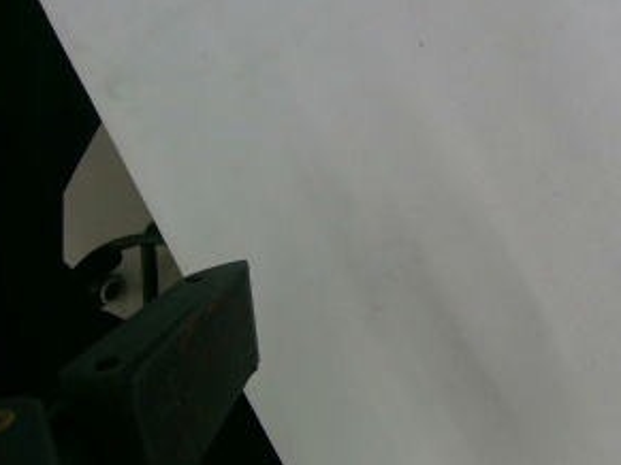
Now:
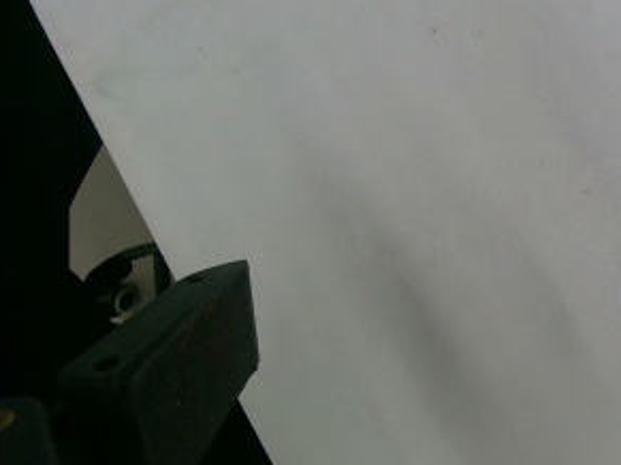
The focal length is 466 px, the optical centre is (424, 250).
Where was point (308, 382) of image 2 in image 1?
[302, 365]
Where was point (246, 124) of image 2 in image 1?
[247, 127]
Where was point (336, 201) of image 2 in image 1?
[330, 199]
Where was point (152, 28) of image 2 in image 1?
[159, 35]
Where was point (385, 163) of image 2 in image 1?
[375, 165]
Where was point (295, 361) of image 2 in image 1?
[291, 346]
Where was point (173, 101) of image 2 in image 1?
[179, 103]
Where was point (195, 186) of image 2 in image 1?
[198, 183]
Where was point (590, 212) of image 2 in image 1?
[560, 213]
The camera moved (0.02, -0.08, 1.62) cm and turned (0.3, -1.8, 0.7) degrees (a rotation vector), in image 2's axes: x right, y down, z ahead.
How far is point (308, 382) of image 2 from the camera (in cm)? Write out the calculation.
Same point in image 1: (302, 365)
Lens distortion: small
Without the rotation = (302, 365) rotated by (-0.3, 1.8, -0.7) degrees = (319, 368)
Shift in y = 368 − 382 = -14 px
Pixels from centre = 368 − 250 = 118 px
Depth = (focal length × move down − pixels from centre × move ahead) / shift = (466 × (-0.08) − 118 × 1.62) / (-14) = (-37.28 − 191.16) / (-14) = -228.44 / (-14) = 16.3 cm
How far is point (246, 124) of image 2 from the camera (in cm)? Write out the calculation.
Same point in image 1: (247, 127)
Lens distortion: small
Without the rotation = (247, 127) rotated by (-0.3, 1.8, -0.7) degrees = (262, 133)
Shift in x = 262 − 246 = 16 px
Pixels from centre = 262 − 424 = -162 px
Depth = (focal length × move right − pixels from centre × move ahead) / shift = (466 × 0.02 − (-162) × 1.62) / 16 = (9.32 − (-262.44)) / 16 = 271.76 / 16 = 17.0 cm
